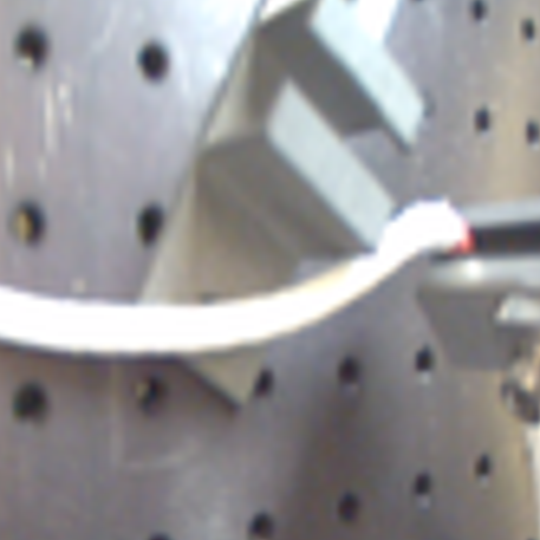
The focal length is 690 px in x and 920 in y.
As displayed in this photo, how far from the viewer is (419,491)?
17.5cm

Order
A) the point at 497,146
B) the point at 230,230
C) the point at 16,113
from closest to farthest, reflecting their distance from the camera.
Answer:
the point at 16,113 → the point at 230,230 → the point at 497,146

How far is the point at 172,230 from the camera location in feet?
0.426

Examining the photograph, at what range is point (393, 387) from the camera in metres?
0.165

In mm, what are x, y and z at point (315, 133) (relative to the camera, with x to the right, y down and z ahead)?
(8, -18, 117)

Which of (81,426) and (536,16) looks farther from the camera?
(536,16)

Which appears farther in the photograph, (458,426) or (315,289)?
(458,426)

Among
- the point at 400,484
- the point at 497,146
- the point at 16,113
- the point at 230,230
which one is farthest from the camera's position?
the point at 497,146

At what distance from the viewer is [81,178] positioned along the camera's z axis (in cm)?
12.3

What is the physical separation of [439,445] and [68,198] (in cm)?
10.7

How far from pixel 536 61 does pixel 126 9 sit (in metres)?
0.132

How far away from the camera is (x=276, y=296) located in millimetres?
129

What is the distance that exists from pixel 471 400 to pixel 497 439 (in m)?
0.016

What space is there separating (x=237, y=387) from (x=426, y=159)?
69 millimetres

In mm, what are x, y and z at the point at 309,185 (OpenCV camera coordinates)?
(7, -11, 118)

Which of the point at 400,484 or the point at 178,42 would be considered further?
the point at 400,484

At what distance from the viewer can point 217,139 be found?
134mm

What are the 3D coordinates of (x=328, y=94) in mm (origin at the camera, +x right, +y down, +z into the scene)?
(11, -26, 132)

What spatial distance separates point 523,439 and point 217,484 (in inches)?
4.11

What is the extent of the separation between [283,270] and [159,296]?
0.028 meters

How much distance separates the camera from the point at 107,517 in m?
0.126

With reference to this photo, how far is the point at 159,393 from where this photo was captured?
0.135 m

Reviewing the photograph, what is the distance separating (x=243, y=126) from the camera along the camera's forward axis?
13.7 centimetres
